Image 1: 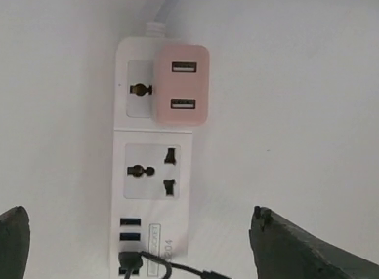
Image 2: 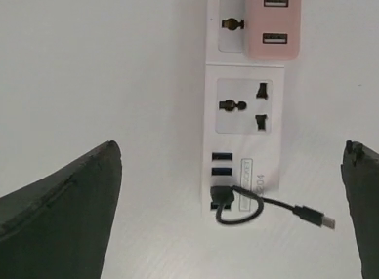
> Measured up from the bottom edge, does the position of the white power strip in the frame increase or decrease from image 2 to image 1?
Decrease.
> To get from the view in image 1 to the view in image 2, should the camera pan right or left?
Left.
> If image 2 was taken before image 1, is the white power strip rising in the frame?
No.
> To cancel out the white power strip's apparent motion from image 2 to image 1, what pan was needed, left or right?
Left.
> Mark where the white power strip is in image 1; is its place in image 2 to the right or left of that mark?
Right.
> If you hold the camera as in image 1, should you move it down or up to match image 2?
Down.
